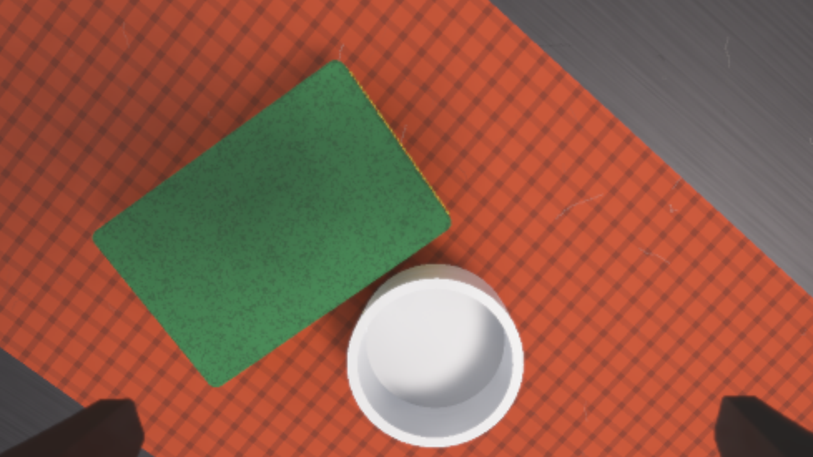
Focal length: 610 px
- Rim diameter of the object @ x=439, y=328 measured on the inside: 55 mm
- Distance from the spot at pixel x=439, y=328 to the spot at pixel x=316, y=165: 79 mm
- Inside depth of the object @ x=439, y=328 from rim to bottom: 26 mm
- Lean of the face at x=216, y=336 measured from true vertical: 90 degrees
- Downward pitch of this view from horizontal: 83 degrees
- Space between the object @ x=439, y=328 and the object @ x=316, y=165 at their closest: 5 mm
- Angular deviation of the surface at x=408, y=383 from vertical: 90 degrees
